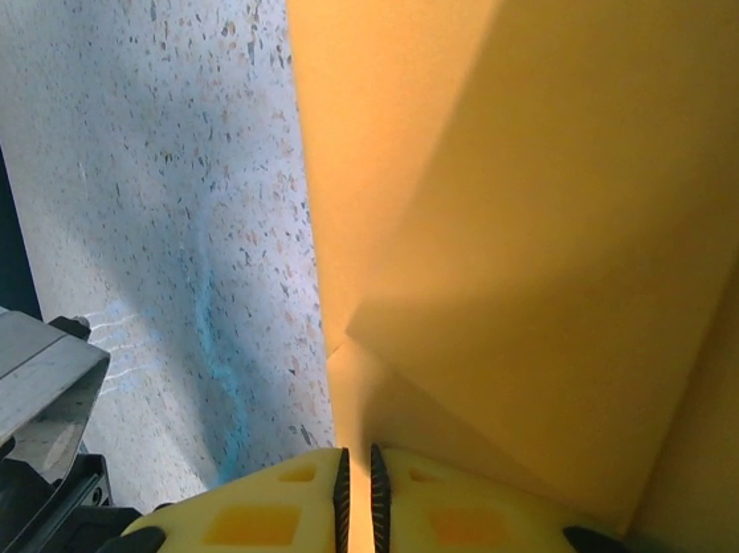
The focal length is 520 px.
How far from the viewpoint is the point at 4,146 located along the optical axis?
1.543 ft

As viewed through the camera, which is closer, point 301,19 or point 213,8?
point 301,19

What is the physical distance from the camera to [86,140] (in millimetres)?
225

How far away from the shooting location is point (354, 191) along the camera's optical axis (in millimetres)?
79

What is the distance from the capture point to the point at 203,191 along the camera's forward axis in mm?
138

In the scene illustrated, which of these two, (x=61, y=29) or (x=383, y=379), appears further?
(x=61, y=29)

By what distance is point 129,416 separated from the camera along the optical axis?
295 millimetres

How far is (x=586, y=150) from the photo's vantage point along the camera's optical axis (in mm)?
54

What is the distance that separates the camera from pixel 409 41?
2.57 inches

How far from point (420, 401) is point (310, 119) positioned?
0.049m

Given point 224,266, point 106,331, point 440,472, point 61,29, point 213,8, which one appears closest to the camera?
point 440,472

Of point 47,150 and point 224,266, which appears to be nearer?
point 224,266

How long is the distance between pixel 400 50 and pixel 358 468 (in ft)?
0.241

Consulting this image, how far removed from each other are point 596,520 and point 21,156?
0.463m

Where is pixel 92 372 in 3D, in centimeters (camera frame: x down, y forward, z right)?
(2.0, 10.6, -5.8)

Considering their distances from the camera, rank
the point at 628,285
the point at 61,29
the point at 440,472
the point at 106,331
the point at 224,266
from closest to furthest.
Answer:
the point at 628,285
the point at 440,472
the point at 224,266
the point at 61,29
the point at 106,331

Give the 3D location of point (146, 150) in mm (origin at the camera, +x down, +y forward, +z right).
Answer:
(-41, 167, -73)

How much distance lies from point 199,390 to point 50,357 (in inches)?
3.41

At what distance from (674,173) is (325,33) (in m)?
0.052

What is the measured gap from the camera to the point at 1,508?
0.101 metres

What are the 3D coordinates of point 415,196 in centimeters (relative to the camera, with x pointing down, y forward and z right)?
(-1.1, 7.1, 0.6)

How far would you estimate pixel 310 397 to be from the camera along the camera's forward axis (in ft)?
0.388

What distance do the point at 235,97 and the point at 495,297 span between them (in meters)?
0.078
